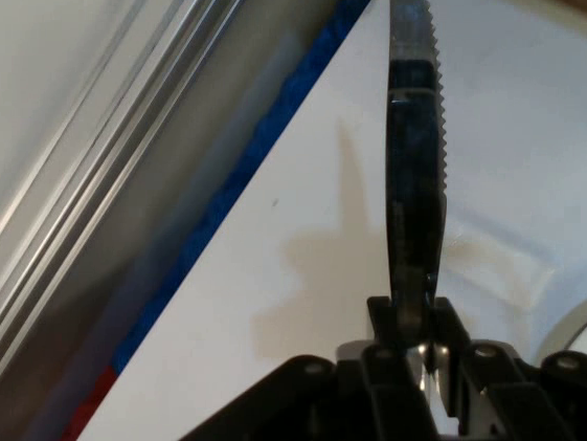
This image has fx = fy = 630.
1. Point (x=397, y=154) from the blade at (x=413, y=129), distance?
Around 0.8 cm.
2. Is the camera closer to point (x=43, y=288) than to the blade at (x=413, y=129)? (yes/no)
No.
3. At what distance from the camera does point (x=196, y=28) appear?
Around 49.9 cm.
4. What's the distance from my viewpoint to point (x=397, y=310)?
Around 17.1 cm.
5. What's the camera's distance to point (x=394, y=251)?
Around 16.8 cm.
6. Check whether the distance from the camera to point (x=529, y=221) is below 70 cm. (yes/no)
Yes.
